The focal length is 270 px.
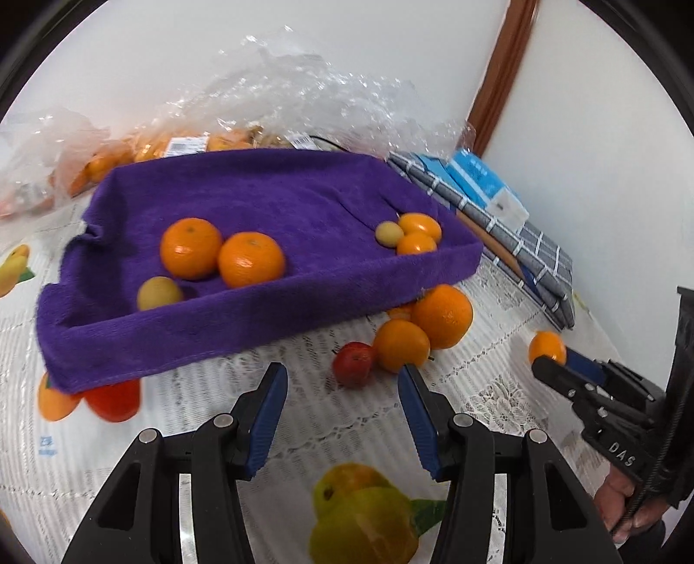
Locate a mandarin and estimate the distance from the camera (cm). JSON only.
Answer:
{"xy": [547, 345], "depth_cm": 14.8}

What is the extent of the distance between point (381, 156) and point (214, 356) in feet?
1.203

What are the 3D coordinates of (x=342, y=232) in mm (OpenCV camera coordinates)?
(0, -61, 232)

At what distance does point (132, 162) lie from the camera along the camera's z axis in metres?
0.230

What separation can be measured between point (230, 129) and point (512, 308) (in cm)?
40.6

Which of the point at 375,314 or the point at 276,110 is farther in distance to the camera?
the point at 276,110

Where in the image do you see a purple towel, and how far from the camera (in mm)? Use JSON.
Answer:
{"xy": [260, 322], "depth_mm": 129}

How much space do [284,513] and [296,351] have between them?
0.088 meters

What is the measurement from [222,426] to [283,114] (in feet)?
1.318

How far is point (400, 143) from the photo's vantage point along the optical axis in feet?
1.343

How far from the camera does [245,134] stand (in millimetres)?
293

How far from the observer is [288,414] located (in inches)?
4.81

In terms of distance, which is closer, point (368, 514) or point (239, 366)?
point (368, 514)

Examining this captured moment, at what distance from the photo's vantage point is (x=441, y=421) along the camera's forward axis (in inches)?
3.01

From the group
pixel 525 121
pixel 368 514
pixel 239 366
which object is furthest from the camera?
pixel 525 121

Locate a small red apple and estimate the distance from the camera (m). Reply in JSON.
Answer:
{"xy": [353, 363], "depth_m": 0.132}

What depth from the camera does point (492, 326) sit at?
0.212 m

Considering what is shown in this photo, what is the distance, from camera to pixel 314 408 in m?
0.128

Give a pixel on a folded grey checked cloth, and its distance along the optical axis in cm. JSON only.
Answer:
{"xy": [521, 247], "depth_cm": 25.8}

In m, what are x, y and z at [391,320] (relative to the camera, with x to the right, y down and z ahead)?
(0.028, 0.011, 0.150)

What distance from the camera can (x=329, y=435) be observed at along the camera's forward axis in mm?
120
